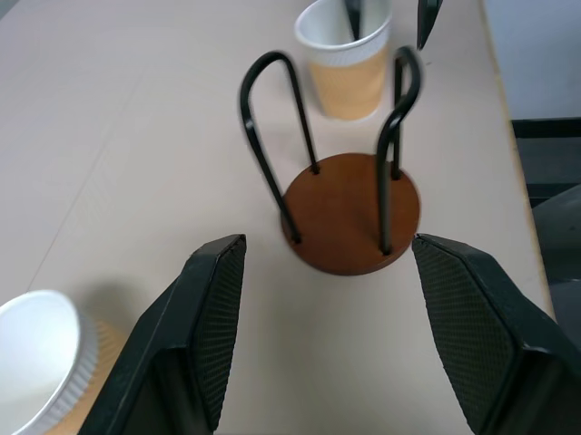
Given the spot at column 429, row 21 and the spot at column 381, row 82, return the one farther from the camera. The spot at column 381, row 82
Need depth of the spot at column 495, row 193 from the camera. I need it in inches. 10.1 in
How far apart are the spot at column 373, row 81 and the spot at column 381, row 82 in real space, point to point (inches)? 0.7 in
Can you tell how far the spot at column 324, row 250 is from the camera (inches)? 9.6 in
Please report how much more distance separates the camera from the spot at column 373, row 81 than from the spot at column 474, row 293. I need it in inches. 8.7 in
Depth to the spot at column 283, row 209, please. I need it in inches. 8.7 in
